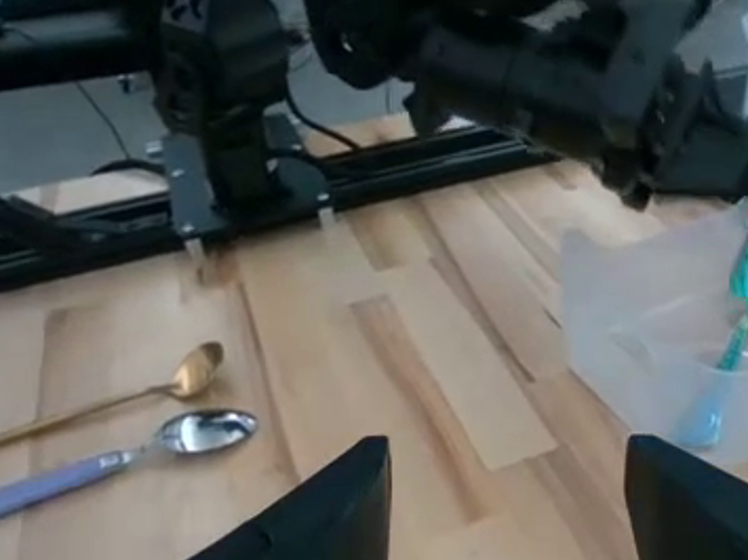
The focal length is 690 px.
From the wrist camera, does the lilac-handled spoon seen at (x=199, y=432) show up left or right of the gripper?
left

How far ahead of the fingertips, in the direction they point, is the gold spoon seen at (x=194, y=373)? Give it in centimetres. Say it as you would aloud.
twenty-eight centimetres

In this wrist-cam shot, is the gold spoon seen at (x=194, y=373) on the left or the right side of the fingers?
left

